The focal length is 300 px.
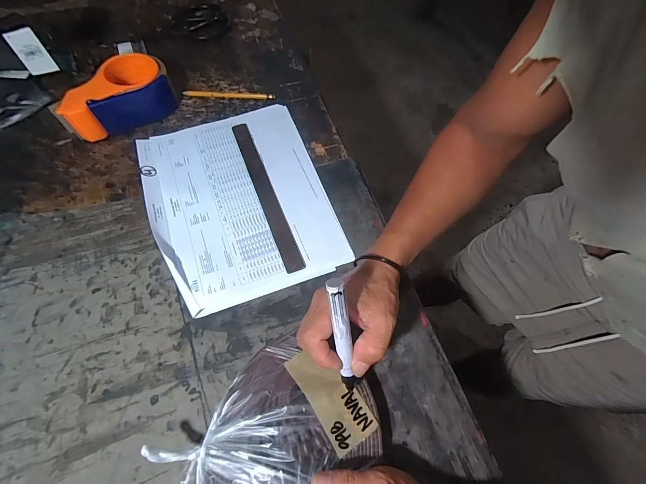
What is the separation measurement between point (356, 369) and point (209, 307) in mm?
186

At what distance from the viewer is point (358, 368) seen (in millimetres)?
260

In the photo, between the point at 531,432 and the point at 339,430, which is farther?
the point at 531,432

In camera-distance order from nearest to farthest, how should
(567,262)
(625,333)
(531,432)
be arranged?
(625,333), (567,262), (531,432)

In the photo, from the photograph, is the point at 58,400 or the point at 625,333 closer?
the point at 58,400

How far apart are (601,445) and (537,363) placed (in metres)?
0.925

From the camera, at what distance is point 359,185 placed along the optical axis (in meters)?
0.432

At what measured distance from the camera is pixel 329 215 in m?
0.410

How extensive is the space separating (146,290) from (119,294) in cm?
3.1

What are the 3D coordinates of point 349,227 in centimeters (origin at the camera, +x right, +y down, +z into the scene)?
(3.7, -2.0, 40.4)

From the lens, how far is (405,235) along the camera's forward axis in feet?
1.020

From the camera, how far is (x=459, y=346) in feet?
3.440

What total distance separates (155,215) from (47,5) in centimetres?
59.3

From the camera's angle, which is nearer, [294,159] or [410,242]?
[410,242]

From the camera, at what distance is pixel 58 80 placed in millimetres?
494

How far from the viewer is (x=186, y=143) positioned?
1.506ft

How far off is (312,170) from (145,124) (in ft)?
0.928

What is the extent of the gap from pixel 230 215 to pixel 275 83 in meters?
0.273

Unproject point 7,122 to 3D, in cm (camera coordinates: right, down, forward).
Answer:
(-48.6, -18.5, 45.5)

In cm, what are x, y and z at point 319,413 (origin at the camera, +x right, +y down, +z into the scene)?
(-0.3, 16.2, 28.0)

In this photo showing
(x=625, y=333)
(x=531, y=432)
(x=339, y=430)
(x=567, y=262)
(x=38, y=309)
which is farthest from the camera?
(x=531, y=432)

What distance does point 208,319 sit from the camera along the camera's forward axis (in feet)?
1.137

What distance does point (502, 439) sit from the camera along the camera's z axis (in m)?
1.097
